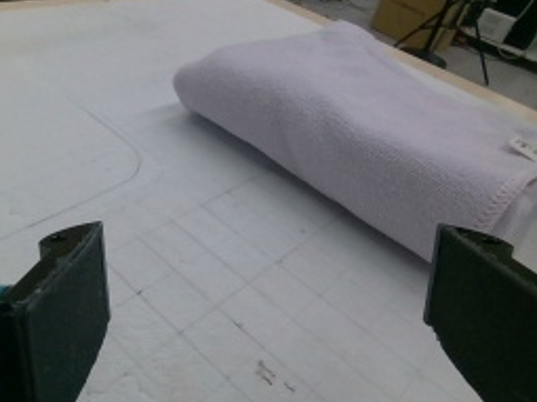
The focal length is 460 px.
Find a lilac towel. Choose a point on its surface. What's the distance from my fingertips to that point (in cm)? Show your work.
Where the fingertips would meet: pixel (262, 259), depth ≈ 11.4 cm
Lilac towel: pixel (399, 148), depth ≈ 21.0 cm
Forward = object depth − fingertip depth = 21.0 − 11.4 = 9.6 cm
Right of the fingertips ≈ 7.1 cm
Down from the fingertips ≈ -4.5 cm
Total distance = √(forward² + right² + down²) = √(9.6² + 7.1² + (-4.5)²) = 12.8 cm
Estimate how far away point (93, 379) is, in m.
0.149
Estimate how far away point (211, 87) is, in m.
0.258
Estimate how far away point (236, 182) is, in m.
0.247
